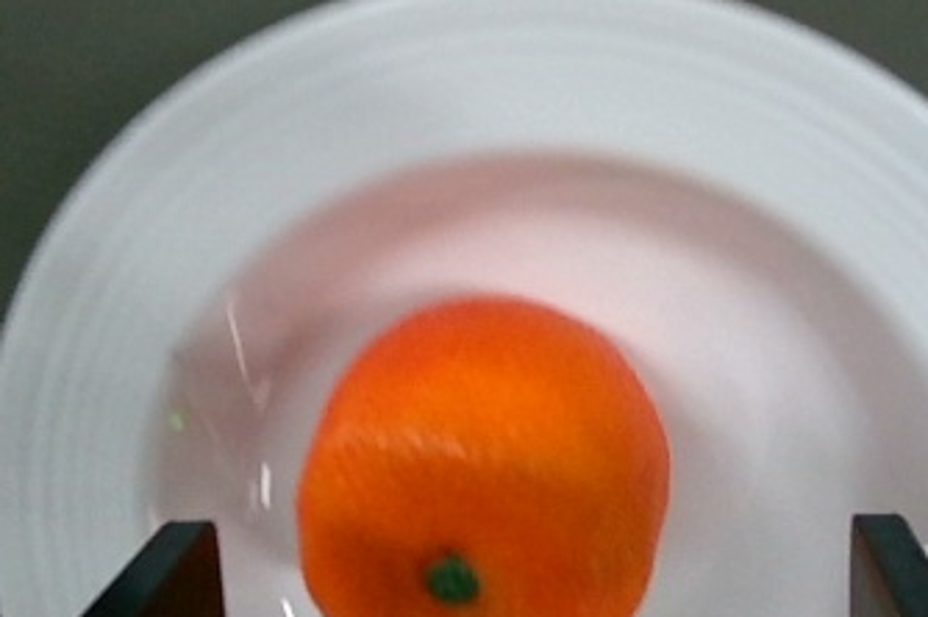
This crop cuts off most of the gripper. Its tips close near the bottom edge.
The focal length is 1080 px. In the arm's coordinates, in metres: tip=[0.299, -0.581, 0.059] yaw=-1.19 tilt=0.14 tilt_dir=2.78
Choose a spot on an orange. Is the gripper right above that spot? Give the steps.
Orange: at (484, 468)
Going straight down, the gripper lands at: (546, 567)
Offset right in the image ≈ -0.010 m
Offset up in the image ≈ 0.016 m
Image right, in the arm's axes = (cos(yaw), sin(yaw)) = (cos(-1.19), sin(-1.19)) = (0.372, -0.928)
Image up, in the arm's axes = (-sin(yaw), cos(yaw)) = (0.928, 0.372)
Move = offset right × image right + offset up × image up = -0.010 × (0.372, -0.928) + 0.016 × (0.928, 0.372) = (0.011, 0.015) m
Goal = tip + move = (0.299, -0.581) + (0.011, 0.015) = (0.310, -0.566) m
Length of the move = √(0.011² + 0.015²) = 0.019 m
Lined up (within 0.02 m)? 0.019 < 0.02, so yes
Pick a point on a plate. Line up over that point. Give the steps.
Plate: at (857, 321)
Going straight down, the gripper lands at: (546, 567)
Offset right in the image ≈ 0.052 m
Offset up in the image ≈ 0.029 m
Image right, in the arm's axes = (cos(yaw), sin(yaw)) = (cos(-1.19), sin(-1.19)) = (0.372, -0.928)
Image up, in the arm's axes = (-sin(yaw), cos(yaw)) = (0.928, 0.372)
Move = offset right × image right + offset up × image up = 0.052 × (0.372, -0.928) + 0.029 × (0.928, 0.372) = (0.046, -0.037) m
Goal = tip + move = (0.299, -0.581) + (0.046, -0.037) = (0.345, -0.618) m
Length of the move = √(0.046² + (-0.037)²) = 0.059 m
Lined up to begin with (within 0.02 m)? 0.059 ≥ 0.02, so no
